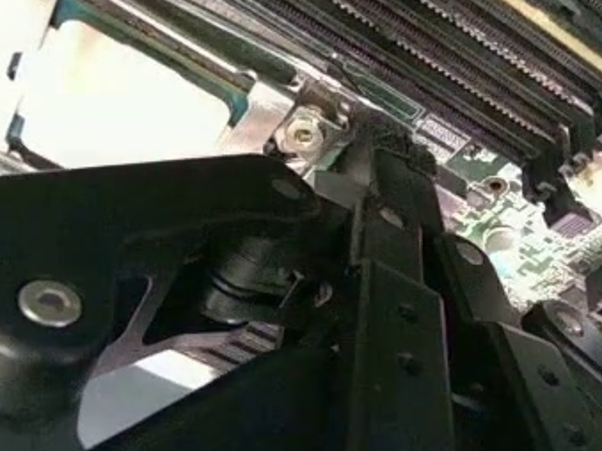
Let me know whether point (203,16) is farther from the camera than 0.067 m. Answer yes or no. Yes.
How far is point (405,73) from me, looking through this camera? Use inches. About 5.4 in.
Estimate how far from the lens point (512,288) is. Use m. About 0.184 m.
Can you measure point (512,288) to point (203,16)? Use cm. About 10.5 cm.
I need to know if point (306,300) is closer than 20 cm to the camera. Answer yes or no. Yes.
